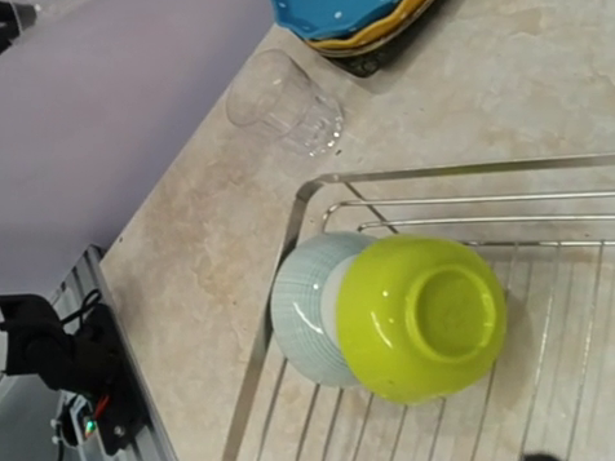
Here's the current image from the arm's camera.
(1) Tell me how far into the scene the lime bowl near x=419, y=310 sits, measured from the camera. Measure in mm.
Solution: 364
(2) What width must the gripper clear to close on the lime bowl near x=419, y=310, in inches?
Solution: 4.1
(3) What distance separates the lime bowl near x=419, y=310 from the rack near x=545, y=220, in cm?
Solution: 14.3
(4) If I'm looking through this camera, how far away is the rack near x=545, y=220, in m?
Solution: 0.434
